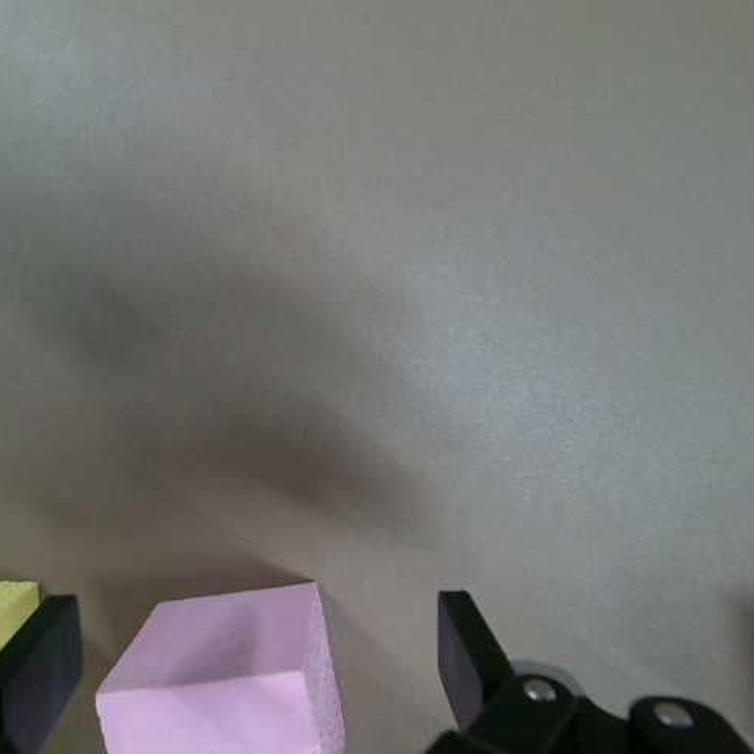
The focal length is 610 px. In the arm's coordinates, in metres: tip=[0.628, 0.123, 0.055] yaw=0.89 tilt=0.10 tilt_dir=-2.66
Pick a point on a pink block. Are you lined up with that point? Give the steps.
Pink block: at (220, 677)
Going straight down, the gripper lands at: (283, 530)
Error right in the image ≈ -0.012 m
Error up in the image ≈ -0.025 m
Image right, in the arm's axes = (cos(yaw), sin(yaw)) = (cos(0.89), sin(0.89)) = (0.629, 0.777)
Image up, in the arm's axes = (-sin(yaw), cos(yaw)) = (-0.777, 0.629)
Move = error right * image right + error up * image up = -0.012 * (0.629, 0.777) + (-0.025) * (-0.777, 0.629) = (0.012, -0.025) m
Target = tip + move = (0.628, 0.123) + (0.012, -0.025) = (0.640, 0.098) m
Distance to move = sqrt(0.012^2 + (-0.025)^2) = 0.028 m
Lined up (within 0.02 m)? 0.028 >= 0.02, so no
